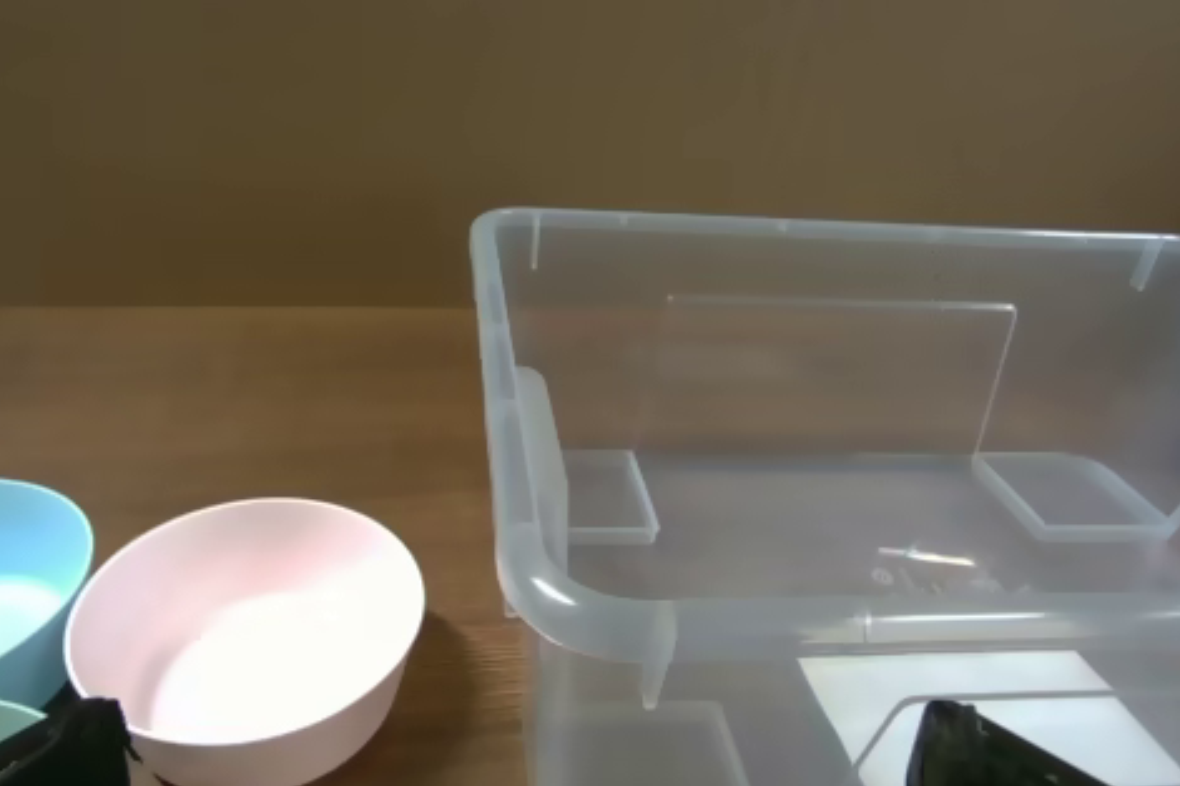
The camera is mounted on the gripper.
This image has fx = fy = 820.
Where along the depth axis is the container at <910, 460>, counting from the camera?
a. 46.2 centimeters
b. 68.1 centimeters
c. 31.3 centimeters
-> a
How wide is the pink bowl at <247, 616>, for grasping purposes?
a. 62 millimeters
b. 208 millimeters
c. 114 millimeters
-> c
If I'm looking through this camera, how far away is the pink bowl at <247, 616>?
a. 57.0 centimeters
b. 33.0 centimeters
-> b
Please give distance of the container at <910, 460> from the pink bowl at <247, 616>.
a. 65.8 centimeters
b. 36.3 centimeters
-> b
